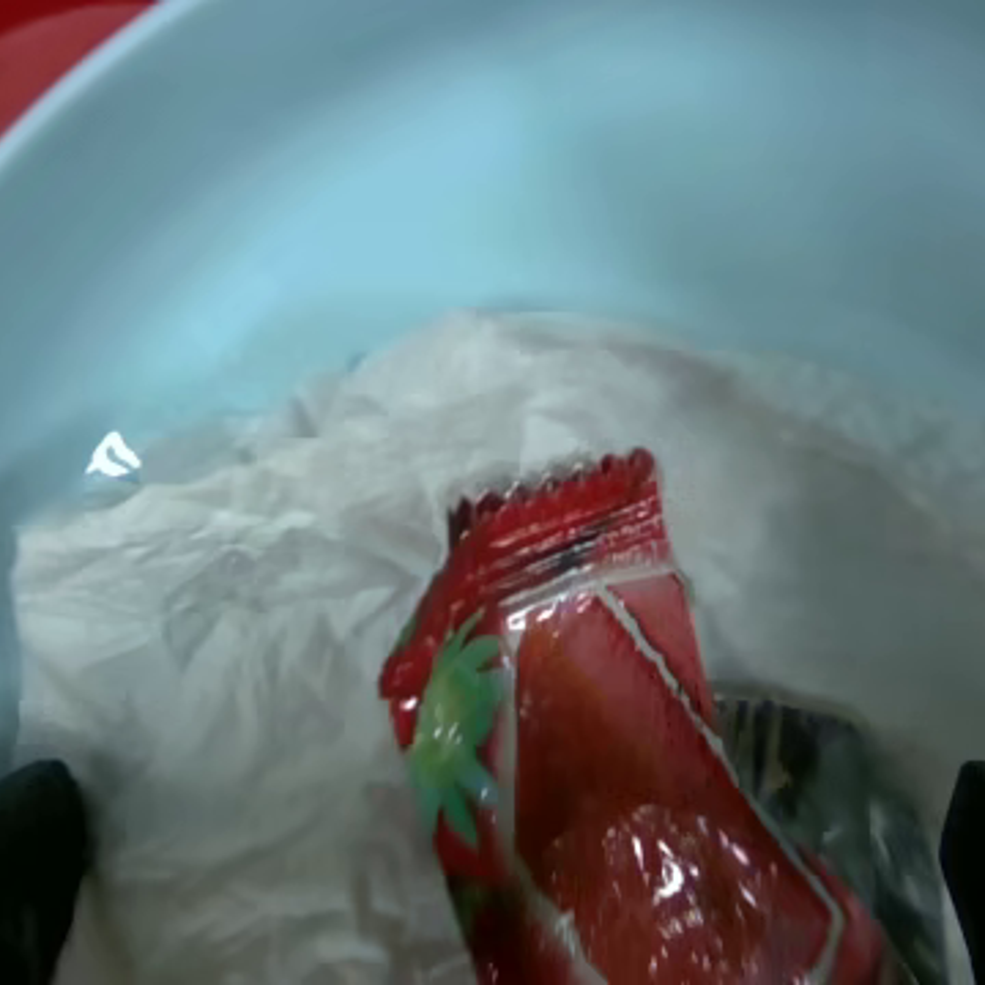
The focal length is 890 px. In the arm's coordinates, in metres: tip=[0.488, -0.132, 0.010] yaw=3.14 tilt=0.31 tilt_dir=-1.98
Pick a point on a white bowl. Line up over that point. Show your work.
White bowl: at (887, 187)
Spot straight below the gripper: (512, 809)
Error right in the picture ≈ 0.042 m
Error up in the picture ≈ 0.067 m
Picture right, in the arm's axes = (cos(yaw), sin(yaw)) = (cos(3.14), sin(3.14)) = (-1.000, 0.002)
Picture up, in the arm's axes = (-sin(yaw), cos(yaw)) = (-0.002, -1.000)
Move = error right × picture right + error up × picture up = 0.042 × (-1.000, 0.002) + 0.067 × (-0.002, -1.000) = (-0.042, -0.067) m
Target = tip + move = (0.488, -0.132) + (-0.042, -0.067) = (0.446, -0.199) m
Distance to move = √((-0.042)² + (-0.067)²) = 0.079 m
Lined up to begin with (within 0.02 m)? 0.079 ≥ 0.02, so no
